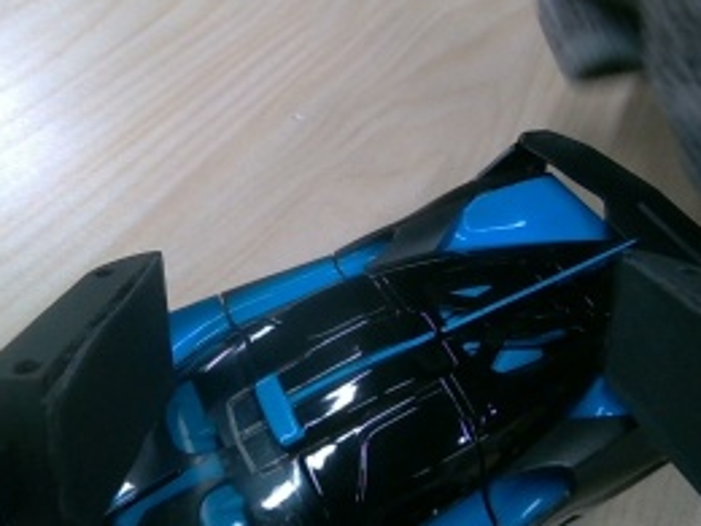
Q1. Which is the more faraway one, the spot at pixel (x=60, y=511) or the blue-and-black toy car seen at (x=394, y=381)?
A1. blue-and-black toy car seen at (x=394, y=381)

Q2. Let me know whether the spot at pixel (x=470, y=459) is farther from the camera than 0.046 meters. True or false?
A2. True.

